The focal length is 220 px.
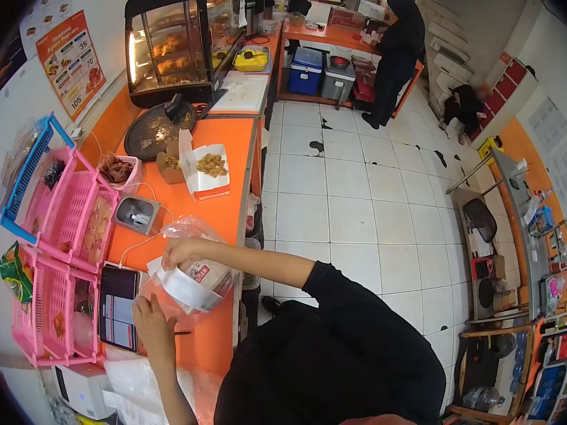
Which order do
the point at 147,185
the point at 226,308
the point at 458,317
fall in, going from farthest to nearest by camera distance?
1. the point at 458,317
2. the point at 147,185
3. the point at 226,308

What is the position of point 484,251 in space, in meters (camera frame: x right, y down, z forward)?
(2.015, 0.387, 1.448)

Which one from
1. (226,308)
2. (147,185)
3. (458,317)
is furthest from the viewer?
(458,317)

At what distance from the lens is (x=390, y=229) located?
5.595 ft

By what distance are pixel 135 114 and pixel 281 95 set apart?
1658 millimetres

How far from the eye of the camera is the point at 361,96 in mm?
2119

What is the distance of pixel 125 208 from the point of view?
0.585 metres

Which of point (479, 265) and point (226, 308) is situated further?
point (479, 265)

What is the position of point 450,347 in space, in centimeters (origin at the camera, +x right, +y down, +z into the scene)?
(149.1, 121.8, 121.9)

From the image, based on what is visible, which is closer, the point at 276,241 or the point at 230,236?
the point at 230,236

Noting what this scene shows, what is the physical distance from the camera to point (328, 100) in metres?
2.219

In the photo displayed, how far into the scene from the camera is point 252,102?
3.049 ft

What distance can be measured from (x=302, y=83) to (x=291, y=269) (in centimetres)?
222.0

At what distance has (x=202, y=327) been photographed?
0.523m

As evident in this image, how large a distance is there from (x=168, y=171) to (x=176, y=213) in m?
0.164

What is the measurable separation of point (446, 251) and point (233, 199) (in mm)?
2093

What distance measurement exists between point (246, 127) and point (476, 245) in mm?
2279

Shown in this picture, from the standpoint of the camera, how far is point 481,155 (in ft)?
8.066

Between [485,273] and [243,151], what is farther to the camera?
[485,273]

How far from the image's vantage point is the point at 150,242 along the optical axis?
0.668m

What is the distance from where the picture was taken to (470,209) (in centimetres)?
164.5

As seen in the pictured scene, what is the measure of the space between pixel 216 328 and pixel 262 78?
115.7cm

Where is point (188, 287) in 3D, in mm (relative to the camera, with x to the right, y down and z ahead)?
(-196, 154, 397)
